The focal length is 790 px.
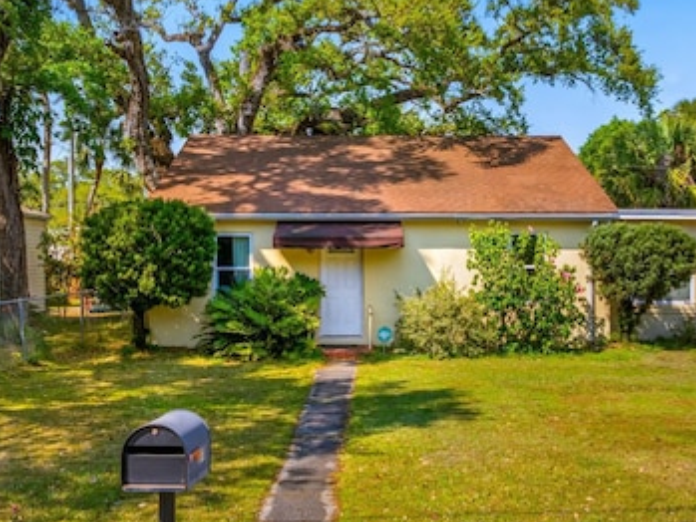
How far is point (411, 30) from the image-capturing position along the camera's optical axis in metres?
17.8

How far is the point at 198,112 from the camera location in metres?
22.7

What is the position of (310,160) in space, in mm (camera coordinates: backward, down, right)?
(-17780, -2260, -837)

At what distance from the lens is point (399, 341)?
49.8ft

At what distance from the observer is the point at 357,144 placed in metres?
18.7

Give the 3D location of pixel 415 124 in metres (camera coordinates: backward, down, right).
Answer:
(-22.81, -3.95, 1.98)

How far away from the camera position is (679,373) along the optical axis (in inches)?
464

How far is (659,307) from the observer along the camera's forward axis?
52.7 ft

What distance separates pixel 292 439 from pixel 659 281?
850 cm

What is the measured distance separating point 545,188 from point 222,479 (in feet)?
37.2

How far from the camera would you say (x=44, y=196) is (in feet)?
116

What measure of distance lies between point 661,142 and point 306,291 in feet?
51.3

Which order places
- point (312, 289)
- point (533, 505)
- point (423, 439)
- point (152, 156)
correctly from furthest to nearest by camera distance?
point (152, 156), point (312, 289), point (423, 439), point (533, 505)

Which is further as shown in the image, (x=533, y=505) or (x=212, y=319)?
(x=212, y=319)

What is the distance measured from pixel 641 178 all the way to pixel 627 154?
1046mm

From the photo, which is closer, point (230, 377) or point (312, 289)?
point (230, 377)

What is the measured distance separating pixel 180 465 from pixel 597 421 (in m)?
6.25

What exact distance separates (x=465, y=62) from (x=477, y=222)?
5119 mm

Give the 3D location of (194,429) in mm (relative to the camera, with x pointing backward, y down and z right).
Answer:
(-3434, 735, -666)

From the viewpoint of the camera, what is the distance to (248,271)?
15.4 metres

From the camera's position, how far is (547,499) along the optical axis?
5743 mm

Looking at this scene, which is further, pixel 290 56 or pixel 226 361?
pixel 290 56

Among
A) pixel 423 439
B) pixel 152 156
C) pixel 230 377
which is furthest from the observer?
pixel 152 156
